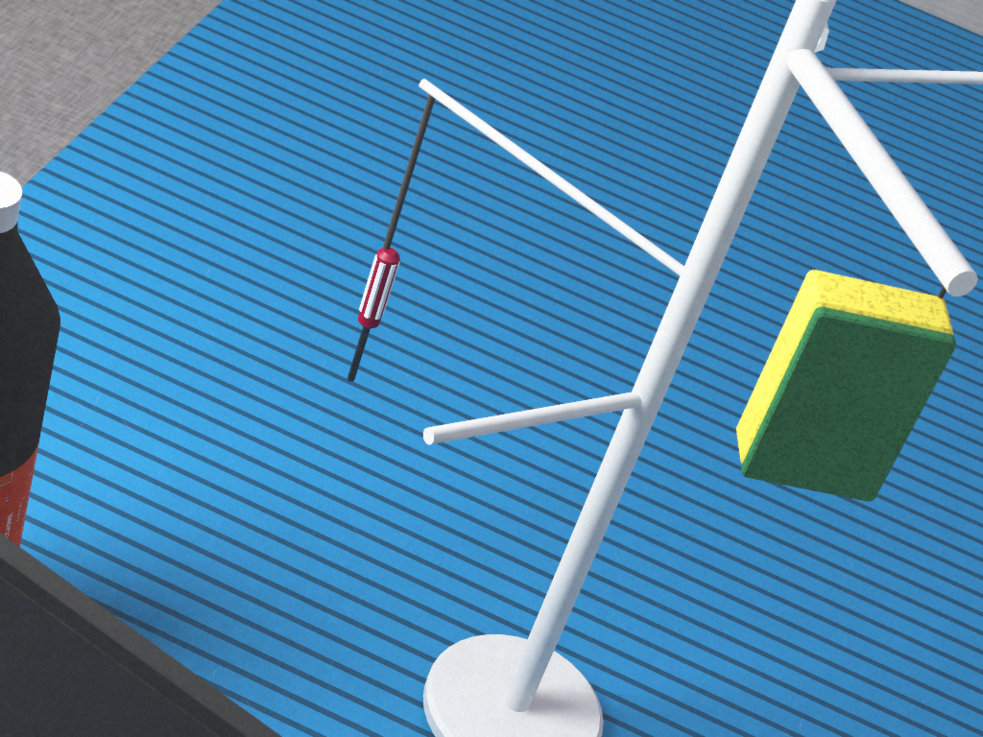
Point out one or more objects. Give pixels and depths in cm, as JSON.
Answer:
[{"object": "screwdriver", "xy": [374, 299], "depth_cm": 118.1}]

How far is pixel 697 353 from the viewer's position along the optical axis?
1585 millimetres

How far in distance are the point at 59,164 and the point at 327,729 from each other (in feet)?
1.761

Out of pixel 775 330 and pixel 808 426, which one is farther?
pixel 775 330

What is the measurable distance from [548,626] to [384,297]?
210 mm

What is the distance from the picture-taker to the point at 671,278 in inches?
64.92

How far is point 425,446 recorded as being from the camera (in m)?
1.424

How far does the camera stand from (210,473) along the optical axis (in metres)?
1.349

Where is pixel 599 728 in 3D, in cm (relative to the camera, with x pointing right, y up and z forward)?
(6.5, -21.5, 125.6)

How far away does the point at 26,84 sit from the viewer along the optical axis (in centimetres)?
318.2

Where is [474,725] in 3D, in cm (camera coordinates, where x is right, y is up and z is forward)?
(-1.0, -20.9, 123.2)

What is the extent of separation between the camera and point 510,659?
127.8 cm

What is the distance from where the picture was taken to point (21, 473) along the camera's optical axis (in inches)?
43.22

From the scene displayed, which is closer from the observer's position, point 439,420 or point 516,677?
point 516,677

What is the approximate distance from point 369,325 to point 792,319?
1.272 feet

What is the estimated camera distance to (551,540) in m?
1.388

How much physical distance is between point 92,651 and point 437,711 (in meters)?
0.575

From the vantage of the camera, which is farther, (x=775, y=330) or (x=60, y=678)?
(x=775, y=330)
